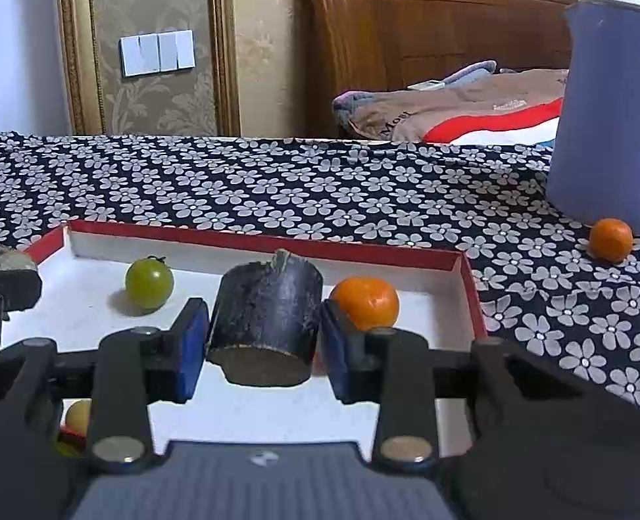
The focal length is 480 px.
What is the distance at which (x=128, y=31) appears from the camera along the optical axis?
937mm

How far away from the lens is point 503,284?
364 millimetres

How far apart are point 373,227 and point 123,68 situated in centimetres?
80.6

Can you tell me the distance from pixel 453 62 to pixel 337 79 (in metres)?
0.511

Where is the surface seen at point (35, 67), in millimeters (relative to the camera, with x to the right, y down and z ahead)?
(-644, -426, 916)

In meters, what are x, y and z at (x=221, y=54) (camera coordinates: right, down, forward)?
(-0.231, -0.494, 1.090)

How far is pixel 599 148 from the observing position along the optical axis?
42.9cm

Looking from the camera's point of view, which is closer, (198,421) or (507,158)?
(198,421)

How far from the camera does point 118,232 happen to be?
14.44 inches

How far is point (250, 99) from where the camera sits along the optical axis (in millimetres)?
1232

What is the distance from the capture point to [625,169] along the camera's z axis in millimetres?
417

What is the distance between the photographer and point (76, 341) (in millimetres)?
296

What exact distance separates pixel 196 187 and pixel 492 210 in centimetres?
32.2

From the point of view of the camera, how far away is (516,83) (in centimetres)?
143.1

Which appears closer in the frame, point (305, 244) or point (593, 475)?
point (593, 475)

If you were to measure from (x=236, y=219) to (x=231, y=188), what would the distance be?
3.09 inches

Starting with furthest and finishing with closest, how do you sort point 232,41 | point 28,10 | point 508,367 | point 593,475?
point 232,41, point 28,10, point 508,367, point 593,475

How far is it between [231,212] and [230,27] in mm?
789

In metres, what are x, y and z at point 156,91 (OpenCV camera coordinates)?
(-0.375, -0.385, 1.040)

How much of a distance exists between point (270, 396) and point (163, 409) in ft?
0.197

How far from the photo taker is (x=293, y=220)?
461 mm

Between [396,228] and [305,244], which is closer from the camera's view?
[305,244]

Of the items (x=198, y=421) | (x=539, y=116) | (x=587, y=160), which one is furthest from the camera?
(x=539, y=116)
